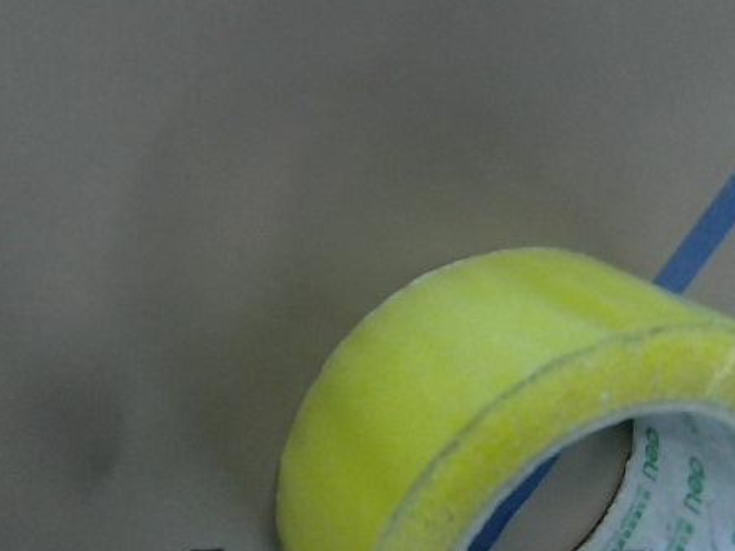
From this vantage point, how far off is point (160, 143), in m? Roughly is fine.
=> 0.14 m
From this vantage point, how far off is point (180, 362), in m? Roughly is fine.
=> 0.16 m
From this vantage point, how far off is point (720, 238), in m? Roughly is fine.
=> 0.19 m
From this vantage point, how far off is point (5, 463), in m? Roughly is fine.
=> 0.15 m
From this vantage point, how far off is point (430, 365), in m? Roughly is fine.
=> 0.14 m
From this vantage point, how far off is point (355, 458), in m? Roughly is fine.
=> 0.14 m
